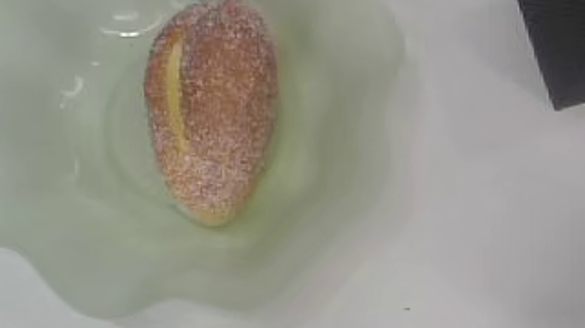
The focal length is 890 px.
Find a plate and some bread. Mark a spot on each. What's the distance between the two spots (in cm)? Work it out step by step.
Plate: pixel (4, 68), depth ≈ 44.2 cm
Bread: pixel (215, 104), depth ≈ 41.0 cm
Gap in the image plane ≈ 11.1 cm
Depth gap = 44.2 - 41.0 = 3.2 cm
Straight-line distance = sqrt(gap in the image plane^2 + depth gap^2) = sqrt(11.1^2 + 3.2^2) = 11.6 cm
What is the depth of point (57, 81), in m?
0.47
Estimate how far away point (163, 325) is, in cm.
45.7
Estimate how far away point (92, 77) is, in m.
0.48
